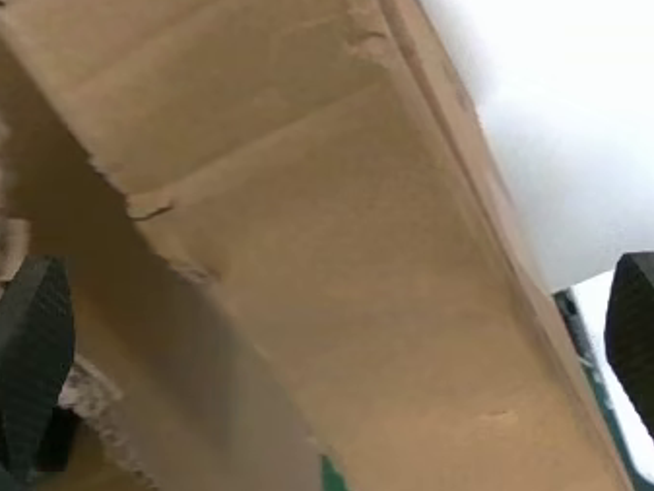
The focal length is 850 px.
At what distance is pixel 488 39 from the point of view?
1.360 feet

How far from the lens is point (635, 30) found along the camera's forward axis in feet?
1.379

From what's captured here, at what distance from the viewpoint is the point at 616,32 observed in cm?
41.9

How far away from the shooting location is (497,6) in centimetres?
40.5

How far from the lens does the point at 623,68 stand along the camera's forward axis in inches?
17.04

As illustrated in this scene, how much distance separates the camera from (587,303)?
53.3 cm

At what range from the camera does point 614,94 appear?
0.441m

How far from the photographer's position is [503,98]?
436 mm
